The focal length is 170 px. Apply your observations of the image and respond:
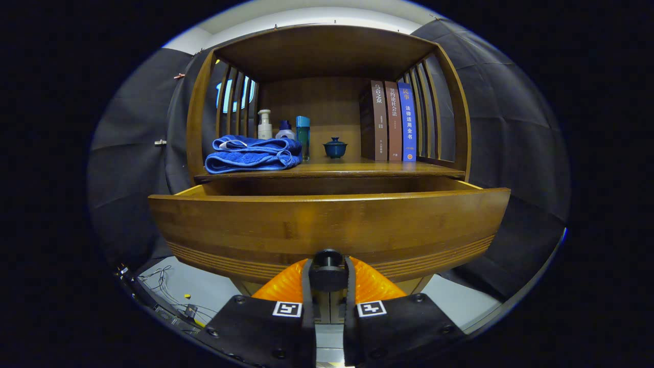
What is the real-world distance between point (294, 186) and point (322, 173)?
0.08 metres

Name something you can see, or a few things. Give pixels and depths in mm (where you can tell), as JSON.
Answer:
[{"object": "dark round knob", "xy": [328, 257]}, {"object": "tall teal bottle", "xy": [303, 135], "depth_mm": 432}, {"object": "wooden drawer", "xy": [194, 191], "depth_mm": 223}, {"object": "small dark teal lidded cup", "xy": [335, 147], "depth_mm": 460}, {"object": "white pump bottle", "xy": [264, 123], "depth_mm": 430}, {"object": "folded blue towel", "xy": [253, 154], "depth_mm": 269}]

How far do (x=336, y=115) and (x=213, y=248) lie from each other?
56.7 centimetres

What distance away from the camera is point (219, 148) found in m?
0.26

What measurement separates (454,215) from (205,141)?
1.16m

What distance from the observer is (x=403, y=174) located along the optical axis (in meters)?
0.25

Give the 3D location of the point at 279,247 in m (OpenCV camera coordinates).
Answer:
(-0.048, 0.061, 0.144)

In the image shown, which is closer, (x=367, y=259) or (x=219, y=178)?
(x=367, y=259)

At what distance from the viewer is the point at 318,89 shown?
0.51 metres

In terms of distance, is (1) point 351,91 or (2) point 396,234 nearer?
(2) point 396,234

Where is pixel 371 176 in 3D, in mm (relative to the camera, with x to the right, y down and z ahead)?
(61, -25, 250)

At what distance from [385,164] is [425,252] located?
0.22 meters

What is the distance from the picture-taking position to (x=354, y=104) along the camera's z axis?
20.57 inches

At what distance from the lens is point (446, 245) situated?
0.15 m

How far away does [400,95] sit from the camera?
0.36 meters

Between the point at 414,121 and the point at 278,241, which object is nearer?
the point at 278,241

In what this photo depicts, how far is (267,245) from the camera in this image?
14.3 centimetres

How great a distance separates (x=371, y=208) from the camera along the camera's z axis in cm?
13.8
